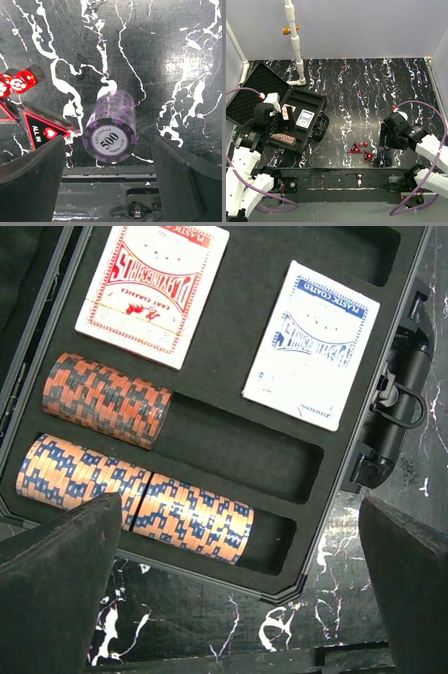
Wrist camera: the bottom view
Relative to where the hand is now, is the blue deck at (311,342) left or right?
Right.
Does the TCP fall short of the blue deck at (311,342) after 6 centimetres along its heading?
Yes.
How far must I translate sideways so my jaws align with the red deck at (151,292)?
Left: 5.3 centimetres.
